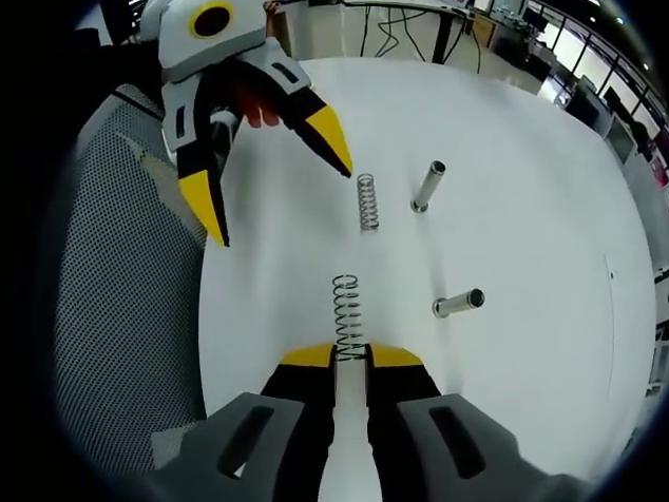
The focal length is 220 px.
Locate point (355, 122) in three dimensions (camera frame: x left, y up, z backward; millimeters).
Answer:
(-25, 161, -248)

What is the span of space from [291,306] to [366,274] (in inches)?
2.61

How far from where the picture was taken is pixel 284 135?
0.814ft

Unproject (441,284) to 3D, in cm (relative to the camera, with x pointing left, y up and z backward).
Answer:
(-9.1, -2.9, -17.3)

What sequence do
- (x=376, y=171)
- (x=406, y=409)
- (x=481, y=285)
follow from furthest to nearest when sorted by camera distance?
(x=376, y=171) → (x=481, y=285) → (x=406, y=409)

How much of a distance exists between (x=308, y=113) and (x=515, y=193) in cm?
25.3

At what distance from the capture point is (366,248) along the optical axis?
18.9cm

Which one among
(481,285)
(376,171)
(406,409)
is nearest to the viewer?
(406,409)

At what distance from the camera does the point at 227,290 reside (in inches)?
7.23

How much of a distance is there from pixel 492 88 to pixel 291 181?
490 mm

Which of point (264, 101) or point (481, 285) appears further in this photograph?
point (481, 285)

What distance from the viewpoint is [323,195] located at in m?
0.21

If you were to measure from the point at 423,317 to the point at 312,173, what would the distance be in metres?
0.17

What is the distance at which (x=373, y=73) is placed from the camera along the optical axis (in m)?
0.30

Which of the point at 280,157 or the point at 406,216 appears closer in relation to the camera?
the point at 406,216

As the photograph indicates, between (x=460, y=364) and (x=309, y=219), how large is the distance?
18.6 centimetres

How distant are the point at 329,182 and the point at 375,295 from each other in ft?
0.39

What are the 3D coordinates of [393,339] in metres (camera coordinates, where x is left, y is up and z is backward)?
(-0.045, -0.069, -0.161)

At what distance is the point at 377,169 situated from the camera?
0.22 meters

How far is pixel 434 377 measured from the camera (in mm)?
146

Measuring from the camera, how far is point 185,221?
0.20 m

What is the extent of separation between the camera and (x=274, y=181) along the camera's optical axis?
0.726ft
